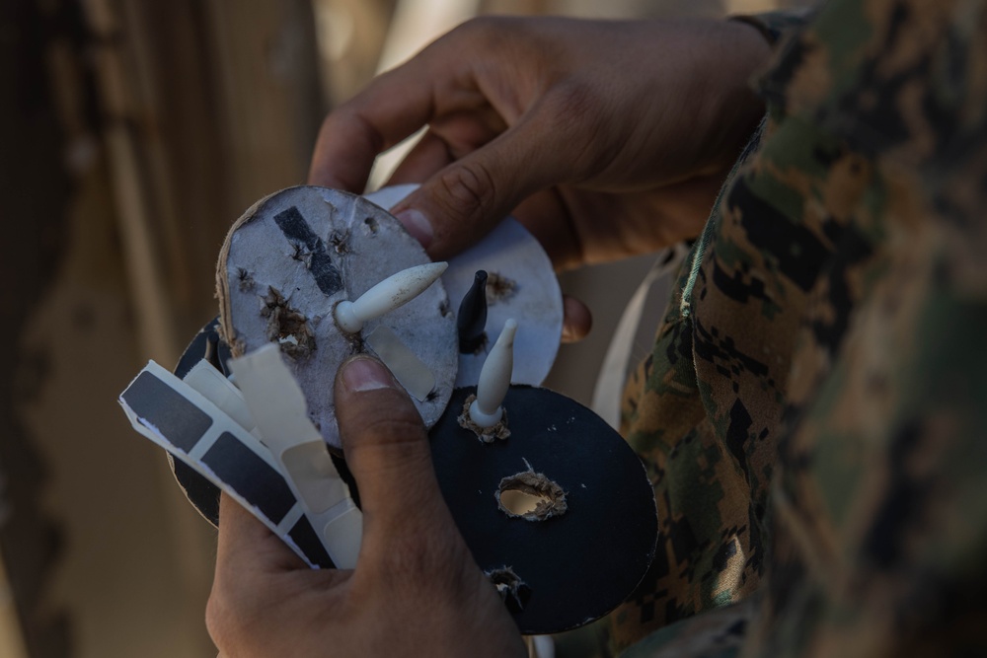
Q: The black tape strip seen at (250,476) is how far from the white tape strip seen at (300,450), in inches? Tell me briefly.
A: My estimate is 0.6 in.
Q: The black target disc seen at (569,540) width, in inches? Tell me briefly.
A: I'd put it at 3.0 in.
Q: Quick one: depth of the black tape strip seen at (250,476), in inches? Tell me briefly.
A: The black tape strip seen at (250,476) sits about 12.4 in away.
Q: Work out how far the white tape strip seen at (300,450) is from the camera's viewpoint. (in inches) Tell me briefly.
A: Somewhere near 12.3 in.
Q: Longest side of the black tape strip seen at (250,476) — how long, in inches? Tell me briefly.
A: It's 1.1 in long.
Q: Depth of the black target disc seen at (569,540) from the viewer, in inches? Tell me briefly.
A: Looks like 13.4 in.
